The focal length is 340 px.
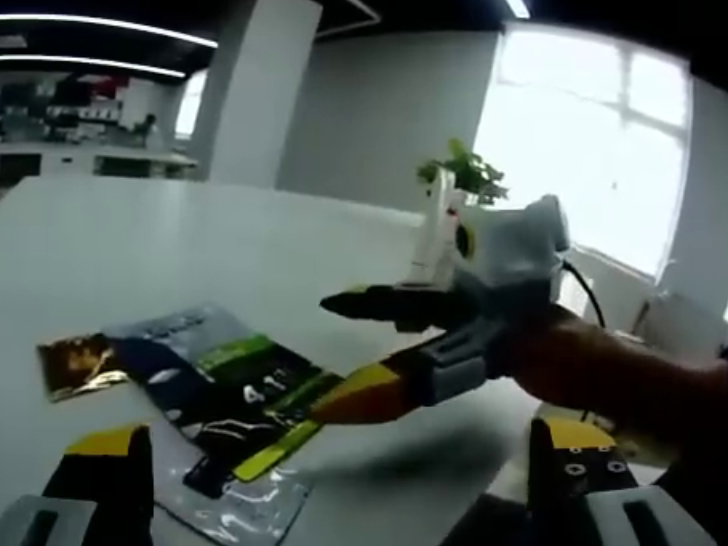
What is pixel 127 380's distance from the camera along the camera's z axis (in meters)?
0.16

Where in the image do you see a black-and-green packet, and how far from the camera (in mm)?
(237, 391), 193 mm

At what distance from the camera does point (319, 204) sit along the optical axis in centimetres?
120.6

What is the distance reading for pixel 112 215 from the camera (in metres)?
0.46

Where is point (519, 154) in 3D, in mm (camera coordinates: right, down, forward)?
(1226, -913, 2350)

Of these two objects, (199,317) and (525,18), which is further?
(525,18)

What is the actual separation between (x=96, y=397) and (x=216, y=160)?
2.98 meters

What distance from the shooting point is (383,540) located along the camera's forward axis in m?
0.12

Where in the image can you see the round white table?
[16, 269]

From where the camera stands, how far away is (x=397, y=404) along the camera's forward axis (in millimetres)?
159

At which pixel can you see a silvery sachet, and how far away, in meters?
[237,503], 0.120 meters

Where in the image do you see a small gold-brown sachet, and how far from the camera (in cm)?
(77, 362), 15.4 cm

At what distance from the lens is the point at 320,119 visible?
11.600ft

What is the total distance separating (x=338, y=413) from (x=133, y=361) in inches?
5.58

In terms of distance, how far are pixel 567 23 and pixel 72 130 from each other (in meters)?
5.91

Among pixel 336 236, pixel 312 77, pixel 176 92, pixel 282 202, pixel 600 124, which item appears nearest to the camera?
pixel 336 236

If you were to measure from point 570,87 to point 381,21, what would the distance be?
2.13m

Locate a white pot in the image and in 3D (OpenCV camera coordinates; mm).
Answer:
[445,197], at (128, -116, 510)

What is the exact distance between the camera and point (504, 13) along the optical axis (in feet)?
7.13

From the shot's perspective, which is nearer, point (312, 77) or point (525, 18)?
point (525, 18)

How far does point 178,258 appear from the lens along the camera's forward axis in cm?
37.1

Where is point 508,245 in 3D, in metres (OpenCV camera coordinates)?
(0.090, -0.017, 0.198)
